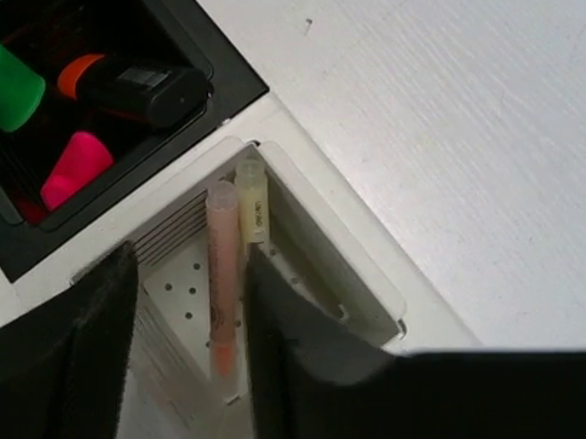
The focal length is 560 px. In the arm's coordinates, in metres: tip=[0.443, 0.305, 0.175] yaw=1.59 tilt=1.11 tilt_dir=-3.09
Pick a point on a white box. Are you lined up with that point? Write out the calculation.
White box: pixel (355, 258)
Where the gripper would land if it went straight down: (221, 290)
Offset right in the image ~ 0.048 m
Offset up in the image ~ 0.003 m
Image right, in the arm's axes = (cos(yaw), sin(yaw)) = (cos(1.59), sin(1.59)) = (-0.019, 1.000)
Image up, in the arm's axes = (-sin(yaw), cos(yaw)) = (-1.000, -0.019)
Move = offset right * image right + offset up * image up = 0.048 * (-0.019, 1.000) + 0.003 * (-1.000, -0.019) = (-0.004, 0.048) m
New position = tip + move = (0.443, 0.305) + (-0.004, 0.048) = (0.439, 0.353) m
Length of the move = sqrt((-0.004)**2 + 0.048**2) = 0.048 m
Lined up (within 0.02 m)? 0.048 >= 0.02, so no
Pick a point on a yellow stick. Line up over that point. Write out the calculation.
Yellow stick: pixel (251, 201)
Where the gripper would land if it went straight down: (221, 290)
Offset right in the image ~ 0.016 m
Offset up in the image ~ 0.025 m
Image right, in the arm's axes = (cos(yaw), sin(yaw)) = (cos(1.59), sin(1.59)) = (-0.019, 1.000)
Image up, in the arm's axes = (-sin(yaw), cos(yaw)) = (-1.000, -0.019)
Move = offset right * image right + offset up * image up = 0.016 * (-0.019, 1.000) + 0.025 * (-1.000, -0.019) = (-0.025, 0.016) m
New position = tip + move = (0.443, 0.305) + (-0.025, 0.016) = (0.418, 0.321) m
Length of the move = sqrt((-0.025)**2 + 0.016**2) = 0.030 m
Lined up before moving (within 0.02 m)? 0.030 >= 0.02, so no
